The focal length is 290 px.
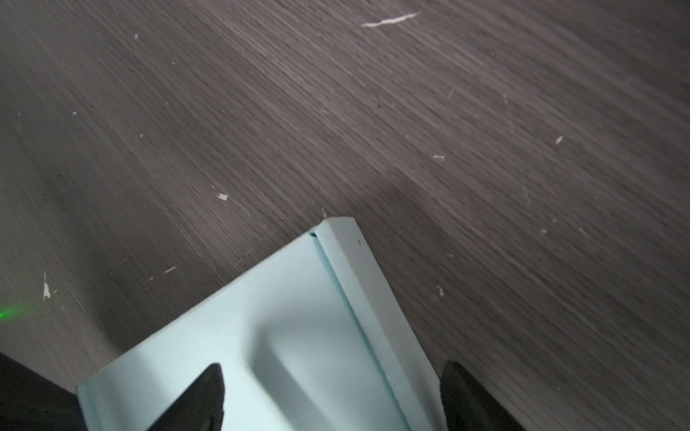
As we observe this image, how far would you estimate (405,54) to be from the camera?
0.412 feet

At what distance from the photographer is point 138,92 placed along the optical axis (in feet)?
0.571

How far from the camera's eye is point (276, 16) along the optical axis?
14.4 centimetres

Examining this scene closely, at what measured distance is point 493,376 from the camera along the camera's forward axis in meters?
0.118

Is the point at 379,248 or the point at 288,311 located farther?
the point at 379,248

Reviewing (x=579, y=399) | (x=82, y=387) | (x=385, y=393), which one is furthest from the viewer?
(x=82, y=387)

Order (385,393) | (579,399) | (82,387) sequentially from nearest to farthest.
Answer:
(385,393) < (579,399) < (82,387)

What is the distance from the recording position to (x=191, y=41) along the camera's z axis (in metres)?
0.160

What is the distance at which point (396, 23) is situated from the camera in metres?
0.126

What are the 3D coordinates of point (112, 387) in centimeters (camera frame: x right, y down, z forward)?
(-10.5, 7.2, 12.4)

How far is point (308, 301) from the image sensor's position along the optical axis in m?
0.089

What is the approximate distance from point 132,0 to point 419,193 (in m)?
0.210

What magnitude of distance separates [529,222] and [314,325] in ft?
0.294

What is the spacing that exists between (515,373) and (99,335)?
24.9cm

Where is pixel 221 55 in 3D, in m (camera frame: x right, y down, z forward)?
(-0.069, -0.083, 0.155)

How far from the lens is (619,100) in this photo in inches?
4.10

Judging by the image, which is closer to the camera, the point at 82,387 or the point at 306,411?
the point at 306,411

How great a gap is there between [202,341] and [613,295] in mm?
151

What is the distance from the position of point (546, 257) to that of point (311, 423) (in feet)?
0.334

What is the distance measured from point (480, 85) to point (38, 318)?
1.089ft

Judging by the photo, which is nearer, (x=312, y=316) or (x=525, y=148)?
(x=312, y=316)

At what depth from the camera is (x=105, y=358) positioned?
0.189m

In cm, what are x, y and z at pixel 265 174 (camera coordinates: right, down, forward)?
(-4.2, -2.0, 14.8)
